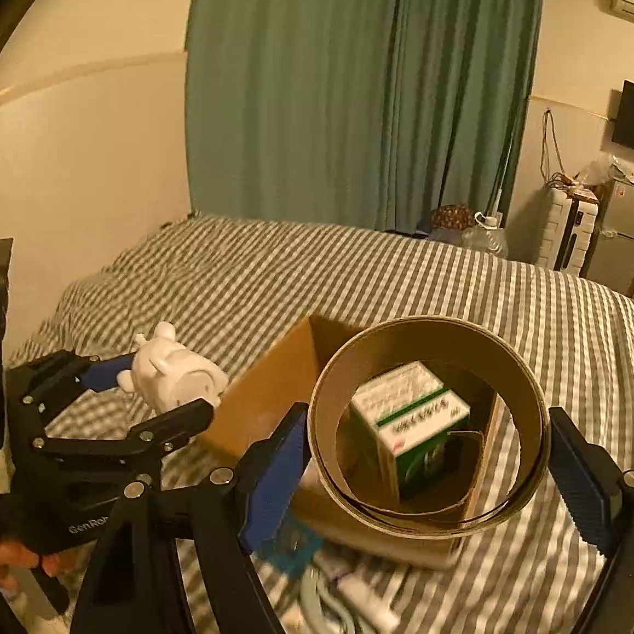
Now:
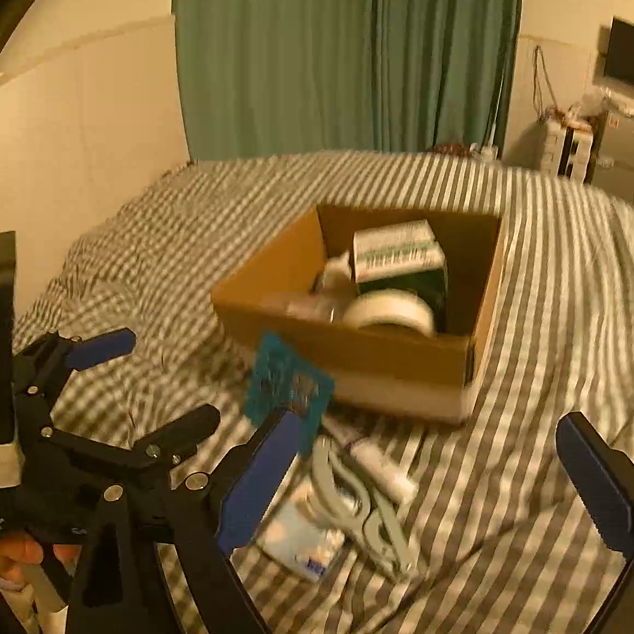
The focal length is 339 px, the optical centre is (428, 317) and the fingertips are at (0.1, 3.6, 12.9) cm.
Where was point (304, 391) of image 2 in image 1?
[294, 541]
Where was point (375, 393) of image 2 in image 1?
[365, 543]
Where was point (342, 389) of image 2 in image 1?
[331, 534]
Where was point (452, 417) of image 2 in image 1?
[437, 565]
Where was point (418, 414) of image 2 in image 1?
[404, 560]
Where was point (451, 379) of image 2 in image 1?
[437, 551]
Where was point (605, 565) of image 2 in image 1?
out of view
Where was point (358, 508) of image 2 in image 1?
[344, 633]
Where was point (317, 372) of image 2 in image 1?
[307, 528]
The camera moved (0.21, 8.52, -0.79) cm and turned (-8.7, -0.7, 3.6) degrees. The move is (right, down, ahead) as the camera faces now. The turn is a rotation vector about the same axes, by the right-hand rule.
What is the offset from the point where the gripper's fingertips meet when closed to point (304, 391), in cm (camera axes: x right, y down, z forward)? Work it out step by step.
Match in image 1: (294, 541)
Lens distortion: too large to triangulate
Depth ≈ 23.0 cm
Right of the camera ≈ -9.0 cm
Down from the camera ≈ 5.4 cm
From the fingertips = (right, down, depth) − fingertips = (-9.0, 5.4, 23.0) − (0.1, 3.6, 12.9) = (-9.1, 1.8, 10.1) cm
Between the fingers? no
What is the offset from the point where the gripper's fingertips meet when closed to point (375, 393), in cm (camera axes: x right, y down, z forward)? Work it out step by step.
Match in image 1: (365, 543)
Lens distortion: too large to triangulate
Depth ≈ 24.8 cm
Right of the camera = (x − centre x) × depth / focal length = (375 − 428) × 24.8 / 339 = -3.9 cm
Down from the camera = (y − centre y) × depth / focal length = (393 − 317) × 24.8 / 339 = 5.6 cm
From the fingertips = (right, down, depth) − fingertips = (-3.9, 5.6, 24.8) − (0.1, 3.6, 12.9) = (-4.0, 2.0, 11.9) cm
Between the fingers? no
